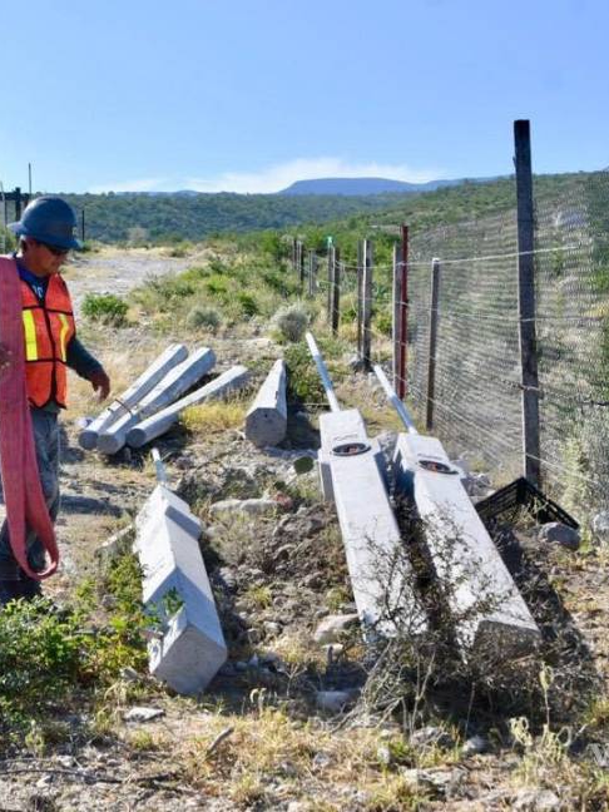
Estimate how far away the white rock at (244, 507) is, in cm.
705.1
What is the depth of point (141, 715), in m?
4.426
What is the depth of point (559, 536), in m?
6.508
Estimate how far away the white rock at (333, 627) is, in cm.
518.4
